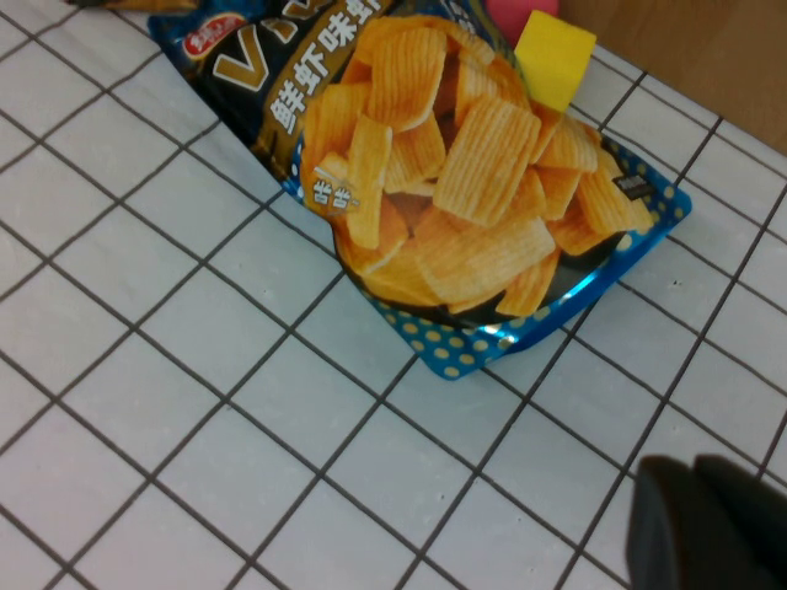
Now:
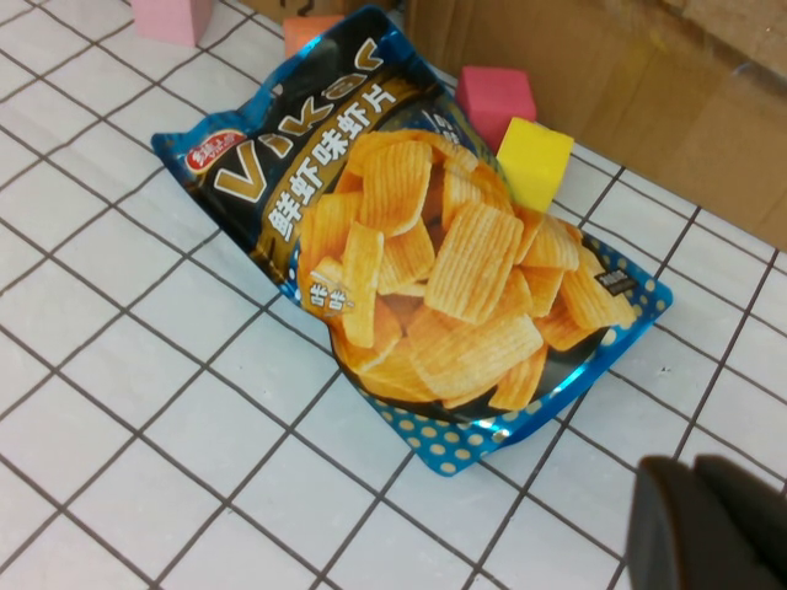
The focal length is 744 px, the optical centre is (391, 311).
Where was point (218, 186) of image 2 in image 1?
[217, 73]
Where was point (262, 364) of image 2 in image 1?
[262, 263]
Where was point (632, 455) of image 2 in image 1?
[638, 368]
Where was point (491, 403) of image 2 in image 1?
[498, 309]
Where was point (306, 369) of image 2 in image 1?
[308, 269]
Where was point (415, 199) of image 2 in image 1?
[426, 92]
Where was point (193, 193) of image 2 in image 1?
[191, 80]
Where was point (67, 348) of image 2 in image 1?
[59, 238]
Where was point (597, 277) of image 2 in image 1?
[615, 180]
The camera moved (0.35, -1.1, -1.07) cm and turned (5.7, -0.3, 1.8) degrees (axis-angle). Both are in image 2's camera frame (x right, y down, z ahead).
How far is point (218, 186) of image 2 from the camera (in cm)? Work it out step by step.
Same point in image 1: (217, 73)
Lens distortion: small
Without the rotation = (217, 73) rotated by (-5.7, 0.3, -1.8) degrees = (219, 158)
Parallax in y = 158 − 186 = -28 px
Pixels from centre = 158 − 311 = -153 px
Depth = (focal length × move down − pixels from centre × move ahead) / parallax = (744 × (-1.1) − (-153) × (-1.07)) / (-28) = (-818.4 − 163.71) / (-28) = -982.11 / (-28) = 35.1 cm
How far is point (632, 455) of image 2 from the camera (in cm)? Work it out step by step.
Same point in image 1: (638, 368)
Lens distortion: small
Without the rotation = (638, 368) rotated by (-5.7, 0.3, -1.8) degrees = (648, 435)
Parallax in y = 435 − 455 = -20 px
Pixels from centre = 435 − 311 = 124 px
Depth = (focal length × move down − pixels from centre × move ahead) / parallax = (744 × (-1.1) − 124 × (-1.07)) / (-20) = (-818.4 − (-132.68)) / (-20) = -685.72 / (-20) = 34.3 cm
